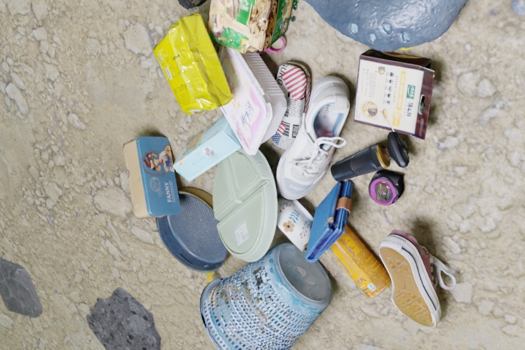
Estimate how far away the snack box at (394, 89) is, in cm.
100.0
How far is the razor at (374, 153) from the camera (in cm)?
108.3
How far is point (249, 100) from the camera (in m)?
1.091
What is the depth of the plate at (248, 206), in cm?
122.9
